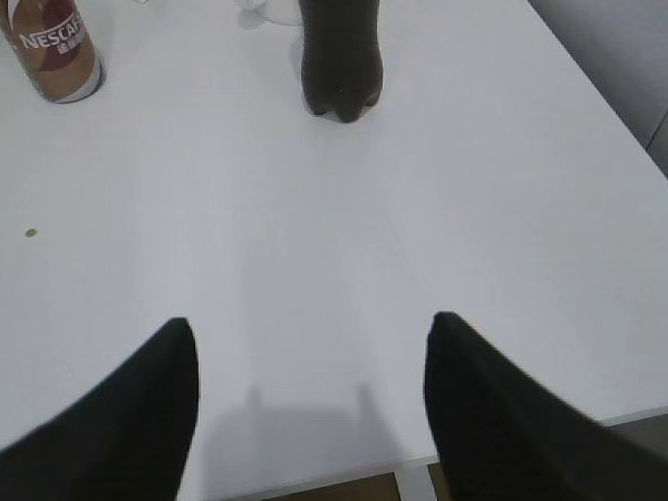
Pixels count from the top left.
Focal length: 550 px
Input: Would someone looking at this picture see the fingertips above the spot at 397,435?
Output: Yes
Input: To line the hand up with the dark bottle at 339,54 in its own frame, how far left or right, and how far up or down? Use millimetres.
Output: Right by 22 millimetres / up by 38 millimetres
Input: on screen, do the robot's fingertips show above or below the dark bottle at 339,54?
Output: Below
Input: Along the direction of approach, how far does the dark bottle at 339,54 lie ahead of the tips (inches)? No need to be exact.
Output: 11 inches
